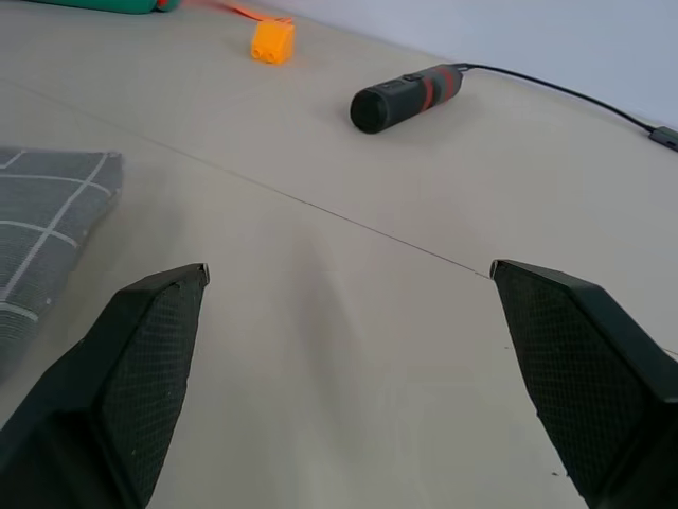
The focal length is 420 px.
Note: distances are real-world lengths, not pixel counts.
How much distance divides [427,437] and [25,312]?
15.2 cm

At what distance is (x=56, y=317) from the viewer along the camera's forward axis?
0.161 metres

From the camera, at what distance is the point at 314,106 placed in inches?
14.98

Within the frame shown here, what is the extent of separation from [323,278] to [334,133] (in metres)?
0.174

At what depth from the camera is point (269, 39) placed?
0.442 metres

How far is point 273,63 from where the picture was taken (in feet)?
1.496

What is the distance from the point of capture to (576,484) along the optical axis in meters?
0.069

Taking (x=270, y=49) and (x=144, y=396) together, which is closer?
(x=144, y=396)

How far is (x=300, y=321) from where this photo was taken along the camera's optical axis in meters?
0.182

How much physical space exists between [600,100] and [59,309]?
581 mm

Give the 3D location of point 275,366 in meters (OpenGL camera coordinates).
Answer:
(-0.023, -0.044, -0.162)

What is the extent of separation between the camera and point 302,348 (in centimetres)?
17.1

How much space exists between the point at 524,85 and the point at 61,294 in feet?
1.795

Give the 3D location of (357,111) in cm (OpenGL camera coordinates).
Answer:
(1.9, 11.7, -34.6)

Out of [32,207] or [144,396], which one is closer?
[144,396]

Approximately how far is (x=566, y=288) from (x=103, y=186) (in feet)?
0.702

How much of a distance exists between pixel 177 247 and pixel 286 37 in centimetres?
33.4

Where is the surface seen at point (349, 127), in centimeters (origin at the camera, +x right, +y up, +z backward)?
(1.2, 10.6, -35.4)

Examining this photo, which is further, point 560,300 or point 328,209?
point 328,209

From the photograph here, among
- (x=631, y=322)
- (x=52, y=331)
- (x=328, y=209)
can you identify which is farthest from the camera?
(x=328, y=209)

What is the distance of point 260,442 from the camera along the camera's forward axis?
13.7 centimetres

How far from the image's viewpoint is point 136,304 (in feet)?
0.232

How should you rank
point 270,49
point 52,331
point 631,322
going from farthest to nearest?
1. point 270,49
2. point 52,331
3. point 631,322
